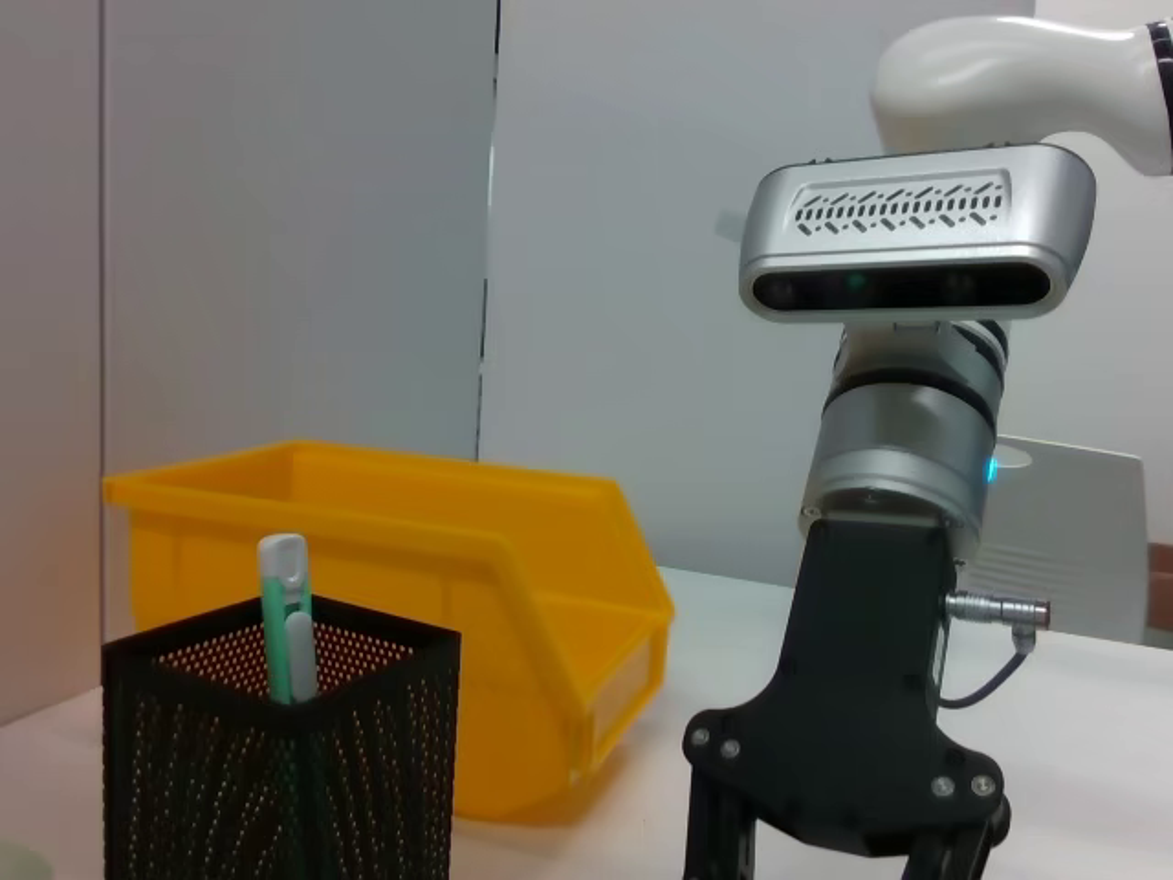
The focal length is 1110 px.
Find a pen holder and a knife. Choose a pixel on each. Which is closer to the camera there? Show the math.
Pen holder: at (277, 759), depth: about 28.1 cm
Knife: at (285, 615), depth: about 35.0 cm
Depths: 28.1 < 35.0
Closer to the camera: pen holder
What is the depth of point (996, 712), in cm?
60.6
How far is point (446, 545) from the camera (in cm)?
42.3
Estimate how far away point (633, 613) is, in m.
0.537
